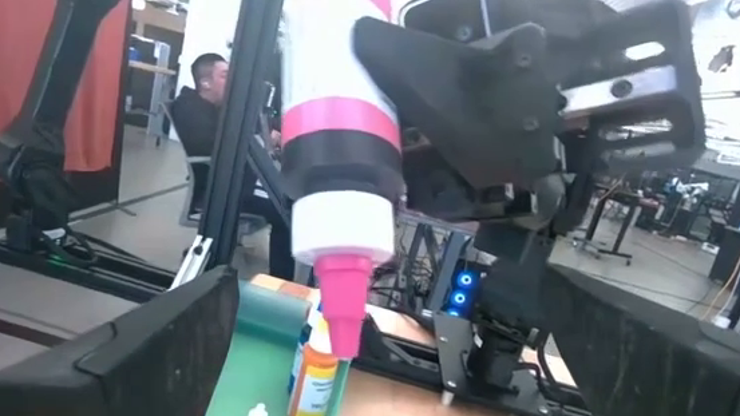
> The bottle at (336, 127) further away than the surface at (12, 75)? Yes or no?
no
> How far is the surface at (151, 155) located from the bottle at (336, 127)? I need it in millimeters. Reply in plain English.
As the crow flies, the surface at (151, 155) to the bottle at (336, 127) is 4534 millimeters.
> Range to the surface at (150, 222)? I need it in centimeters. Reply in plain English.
The surface at (150, 222) has a depth from the camera of 298.5 centimeters.
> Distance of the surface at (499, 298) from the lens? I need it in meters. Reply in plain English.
The surface at (499, 298) has a depth from the camera of 0.477 meters.
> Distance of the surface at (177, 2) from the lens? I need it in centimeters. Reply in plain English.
From where the picture was taken, the surface at (177, 2) is about 396.7 centimeters away.
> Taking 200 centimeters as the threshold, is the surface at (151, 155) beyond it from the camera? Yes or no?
yes
